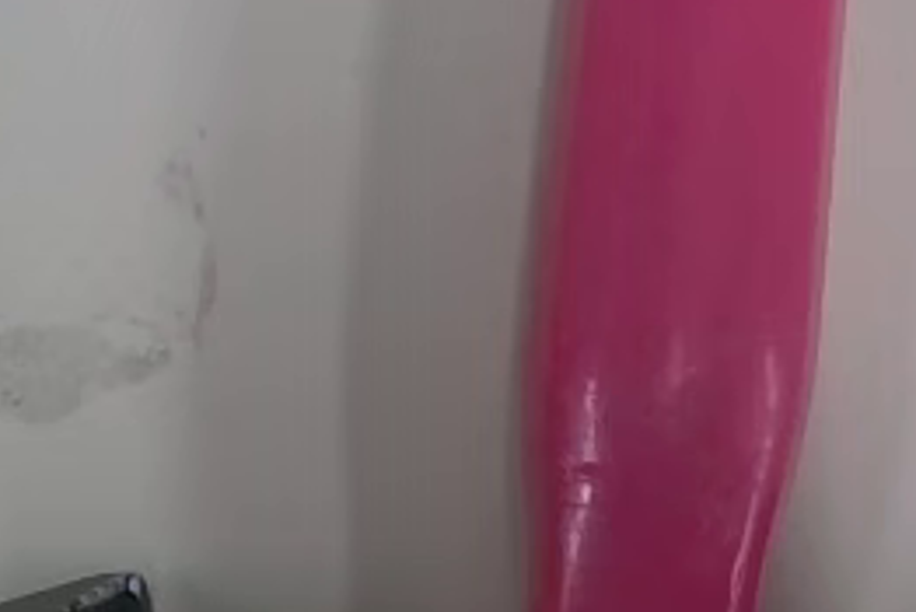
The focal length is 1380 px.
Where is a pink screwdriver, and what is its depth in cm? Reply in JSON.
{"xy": [680, 236], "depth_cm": 9.1}
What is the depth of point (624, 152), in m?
0.092
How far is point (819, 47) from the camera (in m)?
0.095
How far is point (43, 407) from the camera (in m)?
0.106
